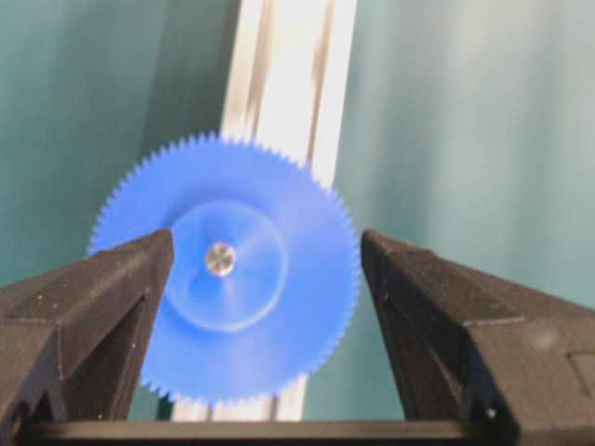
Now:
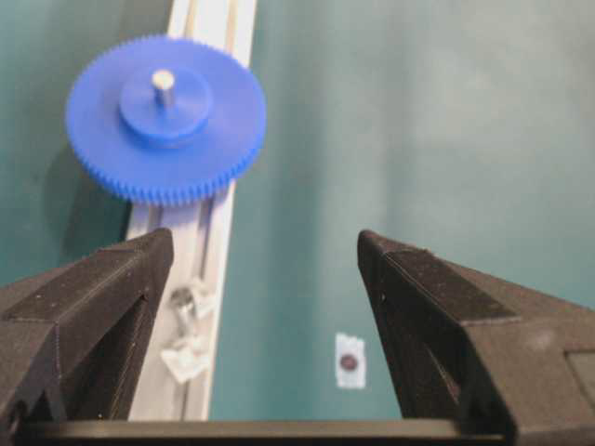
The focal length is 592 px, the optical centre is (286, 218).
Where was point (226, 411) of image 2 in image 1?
out of view
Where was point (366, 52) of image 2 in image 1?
[505, 99]
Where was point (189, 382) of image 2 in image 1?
out of view
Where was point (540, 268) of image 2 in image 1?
out of view
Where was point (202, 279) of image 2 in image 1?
out of view
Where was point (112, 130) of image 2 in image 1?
hidden
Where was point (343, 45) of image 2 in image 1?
[472, 88]
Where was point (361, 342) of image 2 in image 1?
out of view
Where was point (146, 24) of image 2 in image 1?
[191, 58]
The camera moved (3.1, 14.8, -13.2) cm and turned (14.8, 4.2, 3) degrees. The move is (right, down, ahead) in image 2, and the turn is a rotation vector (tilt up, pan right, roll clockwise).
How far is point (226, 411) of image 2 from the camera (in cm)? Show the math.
Same point in image 1: out of view, so can't triangulate
Depth: about 33.1 cm
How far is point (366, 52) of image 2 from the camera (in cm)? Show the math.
Same point in image 1: (505, 99)
Lens distortion: small
Corrected for the turn = (505, 99) rotated by (-14.8, -4.2, -3) degrees = (451, 245)
Parallax in y = 245 - 52 = 193 px
Pixels from centre = 245 - 218 = 27 px
Depth = (focal length * move down - pixels from centre * move ahead) / parallax = (592 * 14.8 - 27 * (-13.2)) / 193 = (8761.6 - (-356.4)) / 193 = 9118 / 193 = 47.2 cm
